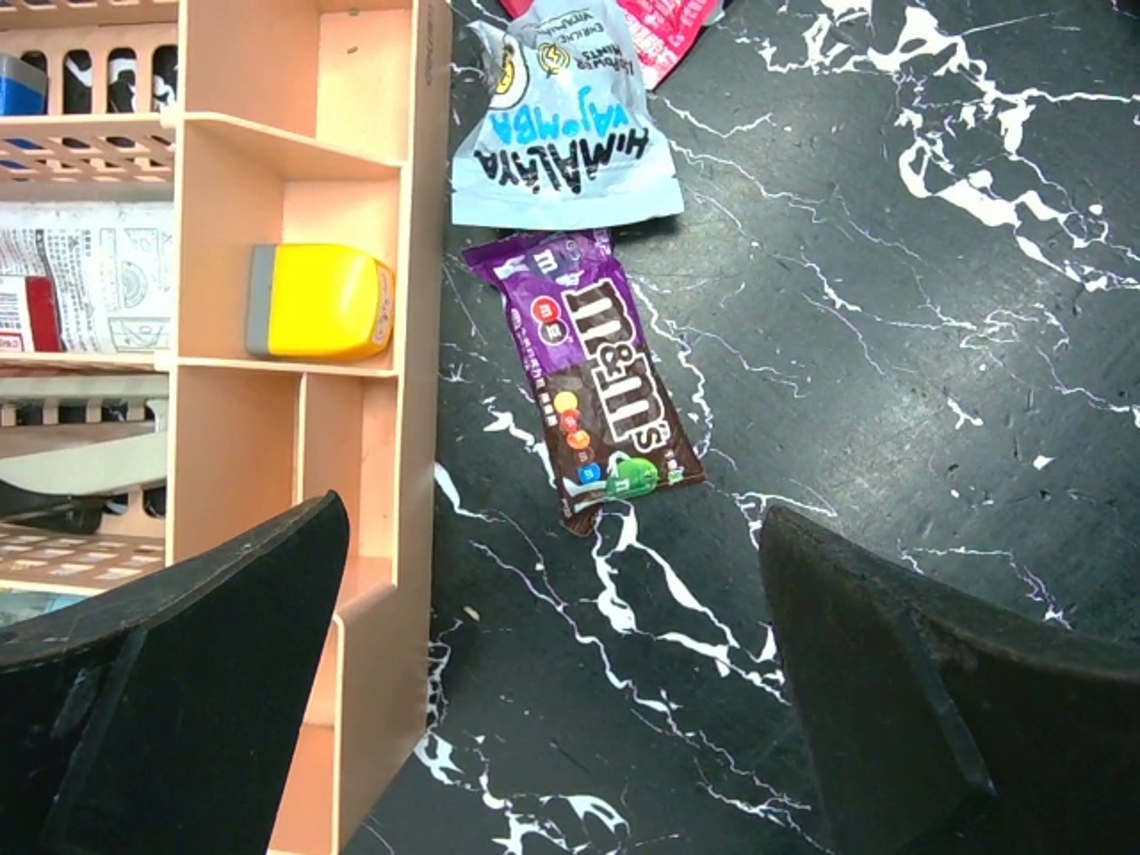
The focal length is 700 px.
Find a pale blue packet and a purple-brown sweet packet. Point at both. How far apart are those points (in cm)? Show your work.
Pale blue packet: pixel (567, 152), depth ~ 27.2 cm
Purple-brown sweet packet: pixel (611, 426), depth ~ 27.5 cm
Difference across the image ~ 10.8 cm
Depth difference = 27.5 - 27.2 = 0.3 cm
Distance = sqrt(difference across the image**2 + depth difference**2) = sqrt(10.8**2 + 0.3**2) = 10.8 cm
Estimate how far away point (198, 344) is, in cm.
23.8
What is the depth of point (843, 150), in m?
0.28
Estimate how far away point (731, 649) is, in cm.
29.1
